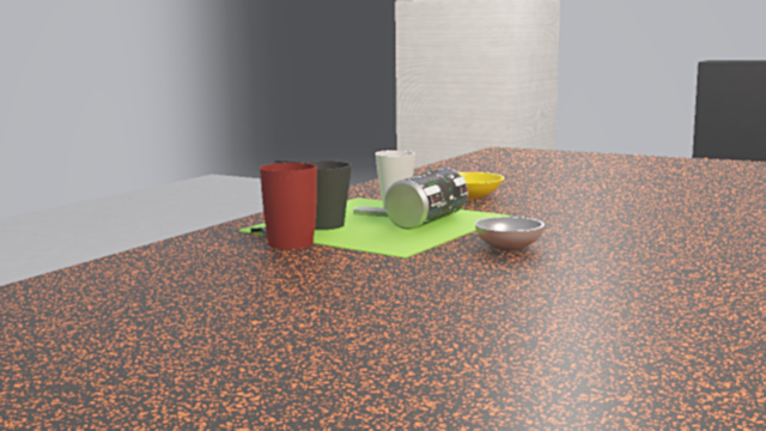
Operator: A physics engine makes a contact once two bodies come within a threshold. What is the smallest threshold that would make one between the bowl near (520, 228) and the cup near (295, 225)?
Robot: 193 millimetres
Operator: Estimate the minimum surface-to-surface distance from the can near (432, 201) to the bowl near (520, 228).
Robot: 82 millimetres
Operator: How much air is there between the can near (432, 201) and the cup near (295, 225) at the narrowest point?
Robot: 111 millimetres
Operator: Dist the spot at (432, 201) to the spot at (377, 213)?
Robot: 122 millimetres
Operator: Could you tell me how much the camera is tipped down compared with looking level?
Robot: 12°
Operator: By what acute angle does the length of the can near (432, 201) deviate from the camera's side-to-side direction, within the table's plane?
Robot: 58°
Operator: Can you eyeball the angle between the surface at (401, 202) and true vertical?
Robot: 0°
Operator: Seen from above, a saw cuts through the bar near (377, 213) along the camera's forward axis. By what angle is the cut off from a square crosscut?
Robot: 22°
